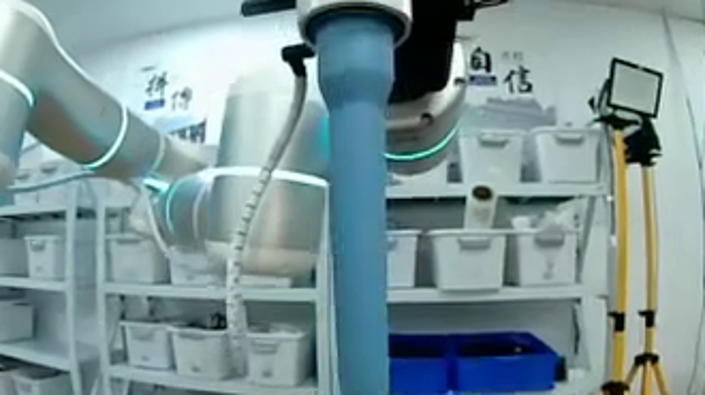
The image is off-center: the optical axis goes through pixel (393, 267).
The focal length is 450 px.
With the camera at the origin and axes x right, y down, z forward, what are the coordinates of the tube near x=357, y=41 in cm?
[-0.6, -3.7, 7.9]
